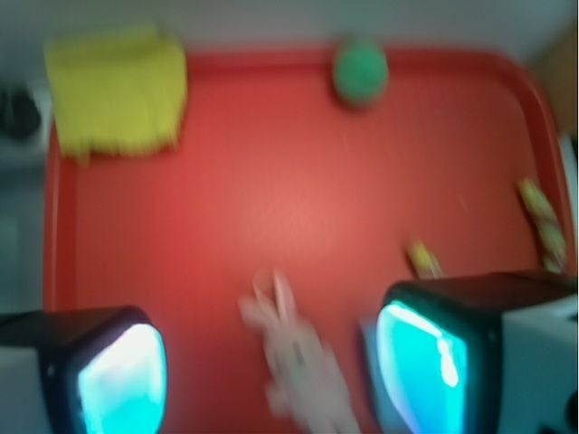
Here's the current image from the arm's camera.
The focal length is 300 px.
Point (155, 174) to the yellow cloth at (115, 89), how far? Use centimeters.
Best guess: 7.1 cm.

How much distance separates the camera from the yellow cloth at (115, 89)? Use centimeters.
The camera is 22.1 cm from the yellow cloth at (115, 89).

Between point (388, 202) and point (66, 121), how far is it? Use centimeters.
Best guess: 25.1 cm.

Could you estimate how far point (388, 202) is from the camera? Use centimeters.
Depth: 22.7 cm.

Given 11 cm, is point (147, 99) nearer the camera than that? (Y/N)
N

Please compute the straight-line distance between point (272, 304) and point (229, 408). Use centimeters.
The distance is about 8.0 cm.

